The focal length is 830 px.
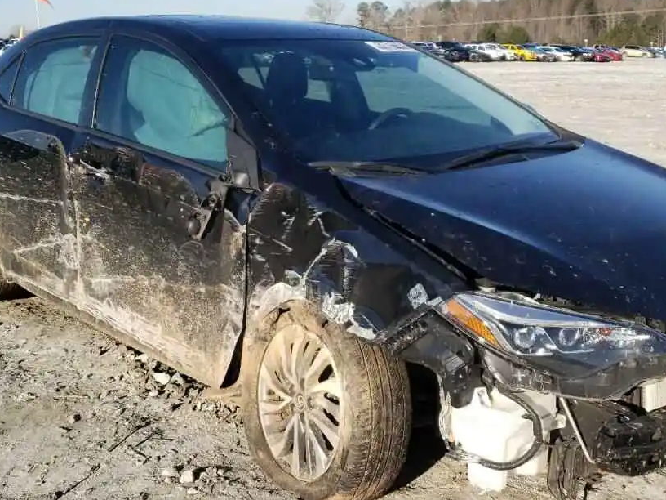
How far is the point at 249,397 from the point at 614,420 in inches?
52.6

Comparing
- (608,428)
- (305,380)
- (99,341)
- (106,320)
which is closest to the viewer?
(608,428)

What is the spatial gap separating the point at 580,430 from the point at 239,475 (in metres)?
1.41

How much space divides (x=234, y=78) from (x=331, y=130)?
0.44 meters

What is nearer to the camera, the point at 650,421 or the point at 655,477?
the point at 650,421

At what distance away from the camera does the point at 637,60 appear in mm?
65476

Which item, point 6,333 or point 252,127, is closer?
point 252,127

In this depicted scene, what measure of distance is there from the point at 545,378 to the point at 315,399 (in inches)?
34.4

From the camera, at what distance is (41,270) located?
14.0 feet

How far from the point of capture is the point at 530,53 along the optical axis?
226 ft

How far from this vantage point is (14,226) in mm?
4440

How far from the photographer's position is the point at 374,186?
9.39ft

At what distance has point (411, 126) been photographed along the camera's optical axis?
11.3 ft

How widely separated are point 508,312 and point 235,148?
1.22m

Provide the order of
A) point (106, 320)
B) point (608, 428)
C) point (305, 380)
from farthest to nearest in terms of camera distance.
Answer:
point (106, 320), point (305, 380), point (608, 428)

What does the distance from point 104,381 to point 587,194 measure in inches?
96.8

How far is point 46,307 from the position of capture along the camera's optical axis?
5.12 m

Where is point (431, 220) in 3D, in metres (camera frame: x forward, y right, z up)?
(2.66, 0.32, 0.10)

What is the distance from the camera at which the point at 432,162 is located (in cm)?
316

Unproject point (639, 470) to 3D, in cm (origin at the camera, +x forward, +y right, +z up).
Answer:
(238, 88, -63)

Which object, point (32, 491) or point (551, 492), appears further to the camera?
point (32, 491)

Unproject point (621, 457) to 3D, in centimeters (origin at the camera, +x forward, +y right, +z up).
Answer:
(235, 82, -59)

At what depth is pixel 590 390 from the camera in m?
2.33
